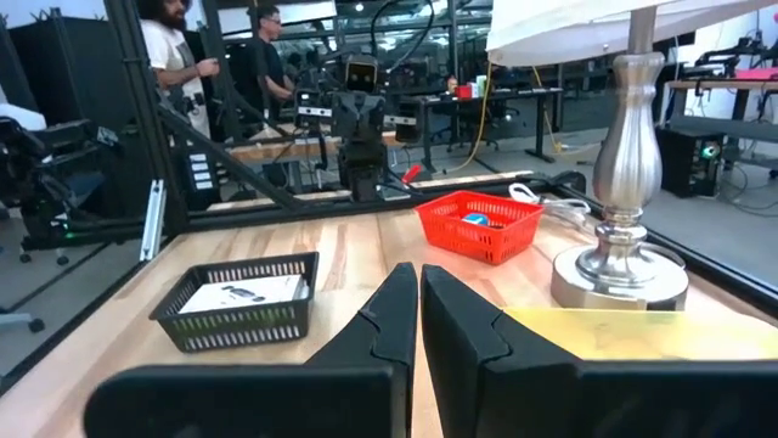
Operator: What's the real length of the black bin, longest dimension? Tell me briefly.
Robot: It's 6.3 inches long.
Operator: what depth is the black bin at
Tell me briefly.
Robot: Depth: 15.3 inches.
